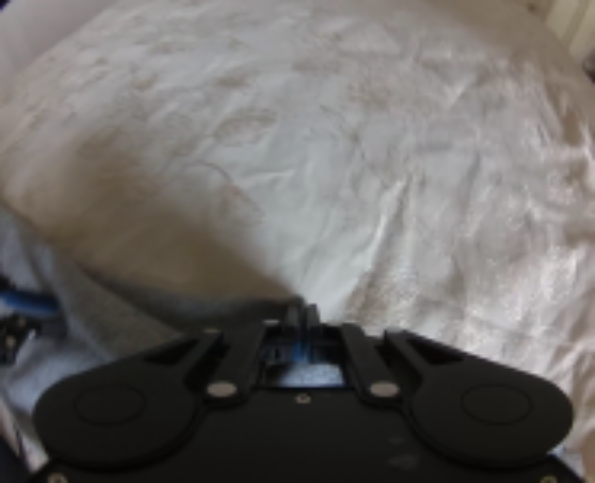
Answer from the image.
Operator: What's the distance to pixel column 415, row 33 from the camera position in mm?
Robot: Approximately 303 millimetres
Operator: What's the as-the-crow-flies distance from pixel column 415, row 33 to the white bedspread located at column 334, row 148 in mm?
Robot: Approximately 325 millimetres
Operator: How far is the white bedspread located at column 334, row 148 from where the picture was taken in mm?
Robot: Approximately 198 millimetres
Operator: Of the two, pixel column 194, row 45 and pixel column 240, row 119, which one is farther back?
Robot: Pixel column 194, row 45
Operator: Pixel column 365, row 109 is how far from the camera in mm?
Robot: Approximately 216 millimetres
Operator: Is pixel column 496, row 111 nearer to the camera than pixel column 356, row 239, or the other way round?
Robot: Pixel column 356, row 239
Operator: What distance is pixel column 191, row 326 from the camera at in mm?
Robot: Approximately 153 millimetres
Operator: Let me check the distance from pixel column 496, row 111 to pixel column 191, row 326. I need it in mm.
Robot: Approximately 374 millimetres
